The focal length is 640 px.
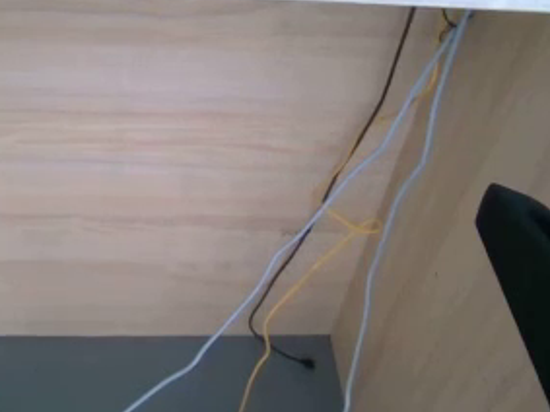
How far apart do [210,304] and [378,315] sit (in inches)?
11.87

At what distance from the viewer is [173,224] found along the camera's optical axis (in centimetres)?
101.1

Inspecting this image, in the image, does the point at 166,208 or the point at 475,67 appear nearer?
the point at 475,67

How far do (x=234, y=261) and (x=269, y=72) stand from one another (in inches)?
14.29

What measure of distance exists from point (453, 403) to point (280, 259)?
1.242 feet

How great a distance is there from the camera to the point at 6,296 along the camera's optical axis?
1.078 metres

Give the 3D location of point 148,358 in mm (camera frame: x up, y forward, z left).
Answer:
(-283, 1155, 236)

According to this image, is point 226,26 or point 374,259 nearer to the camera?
point 226,26

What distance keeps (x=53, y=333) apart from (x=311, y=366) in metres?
0.489

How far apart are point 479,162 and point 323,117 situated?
222 millimetres

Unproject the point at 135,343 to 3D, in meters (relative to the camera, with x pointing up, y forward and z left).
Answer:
(-0.258, 1.170, 0.264)

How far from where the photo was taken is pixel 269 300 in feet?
3.836

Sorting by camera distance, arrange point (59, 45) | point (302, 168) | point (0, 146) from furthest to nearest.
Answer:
point (302, 168) → point (0, 146) → point (59, 45)

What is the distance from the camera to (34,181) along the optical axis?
91.3cm

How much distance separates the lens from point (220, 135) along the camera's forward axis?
90.4cm

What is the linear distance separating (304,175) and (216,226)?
164mm

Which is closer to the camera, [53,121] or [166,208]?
[53,121]

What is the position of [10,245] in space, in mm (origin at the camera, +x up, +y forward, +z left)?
(-66, 996, 430)

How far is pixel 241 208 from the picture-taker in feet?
3.292

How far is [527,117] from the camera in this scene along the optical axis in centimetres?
69.3

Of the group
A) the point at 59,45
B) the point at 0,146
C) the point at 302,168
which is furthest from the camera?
the point at 302,168

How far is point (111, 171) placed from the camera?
0.922 m

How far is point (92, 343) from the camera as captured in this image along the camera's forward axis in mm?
1155
